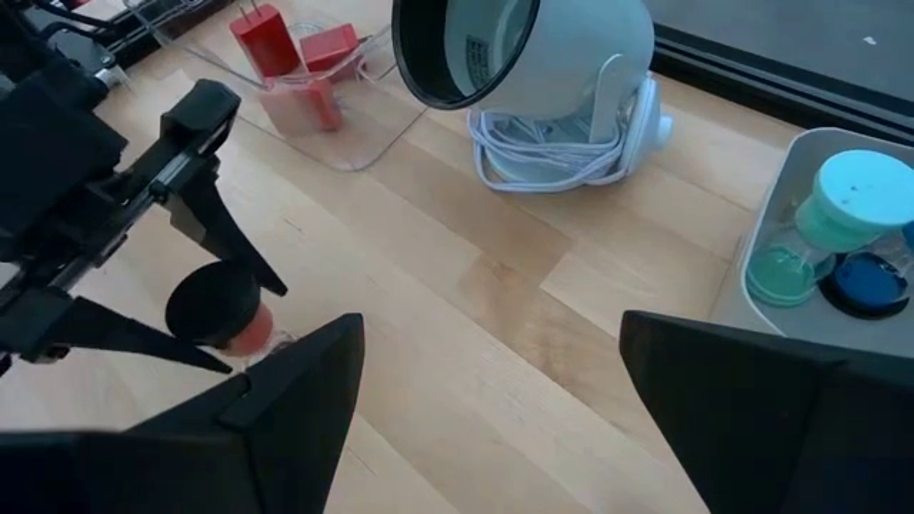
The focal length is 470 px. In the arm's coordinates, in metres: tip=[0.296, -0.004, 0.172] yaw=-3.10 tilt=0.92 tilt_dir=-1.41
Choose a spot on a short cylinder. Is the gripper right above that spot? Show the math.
Short cylinder: pixel (216, 306)
Where the gripper would land: (523, 457)
Offset right in the image ≈ -0.143 m
Offset up in the image ≈ 0.057 m
Image right, in the arm's axes = (cos(yaw), sin(yaw)) = (cos(-3.10), sin(-3.10)) = (-0.999, -0.042)
Image up, in the arm's axes = (-sin(yaw), cos(yaw)) = (0.042, -0.999)
Move = offset right * image right + offset up * image up = -0.143 * (-0.999, -0.042) + 0.057 * (0.042, -0.999) = (0.145, -0.051) m
Target = tip + move = (0.296, -0.004) + (0.145, -0.051) = (0.441, -0.055) m
Distance to move = sqrt(0.145^2 + (-0.051)^2) = 0.154 m
Lined up (within 0.02 m)? 0.154 >= 0.02, so no
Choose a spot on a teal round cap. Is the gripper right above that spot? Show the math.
Teal round cap: pixel (861, 189)
Where the gripper would land: (523, 457)
Offset right in the image ≈ 0.168 m
Offset up in the image ≈ 0.100 m
Image right, in the arm's axes = (cos(yaw), sin(yaw)) = (cos(-3.10), sin(-3.10)) = (-0.999, -0.042)
Image up, in the arm's axes = (-sin(yaw), cos(yaw)) = (0.042, -0.999)
Move = offset right * image right + offset up * image up = 0.168 * (-0.999, -0.042) + 0.100 * (0.042, -0.999) = (-0.164, -0.107) m
Target = tip + move = (0.296, -0.004) + (-0.164, -0.107) = (0.132, -0.111) m
Distance to move = sqrt((-0.164)^2 + (-0.107)^2) = 0.196 m
Lined up (within 0.02 m)? 0.196 >= 0.02, so no
